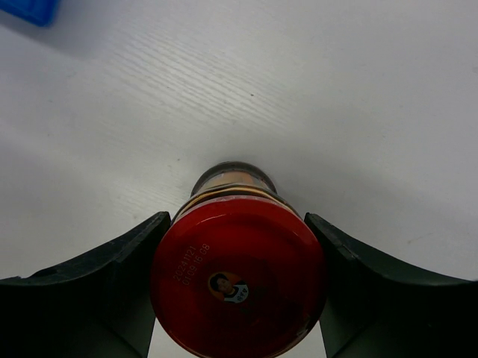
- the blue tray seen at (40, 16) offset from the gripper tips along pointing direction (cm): 14
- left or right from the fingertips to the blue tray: left
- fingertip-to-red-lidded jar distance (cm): 5
